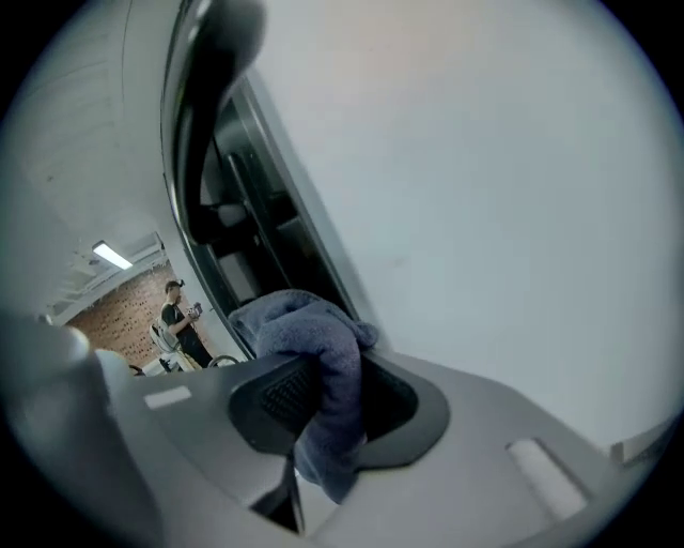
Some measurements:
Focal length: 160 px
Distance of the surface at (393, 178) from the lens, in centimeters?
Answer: 6.6 centimeters, roughly.
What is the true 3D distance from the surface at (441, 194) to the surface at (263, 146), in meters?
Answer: ~0.113 meters
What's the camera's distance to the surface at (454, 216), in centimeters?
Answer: It's 5.8 centimeters away.
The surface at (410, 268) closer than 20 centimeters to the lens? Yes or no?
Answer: yes
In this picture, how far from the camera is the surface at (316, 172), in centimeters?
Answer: The camera is 8.6 centimeters from the surface at (316, 172).
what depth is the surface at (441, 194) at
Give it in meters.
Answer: Close to 0.057 meters.
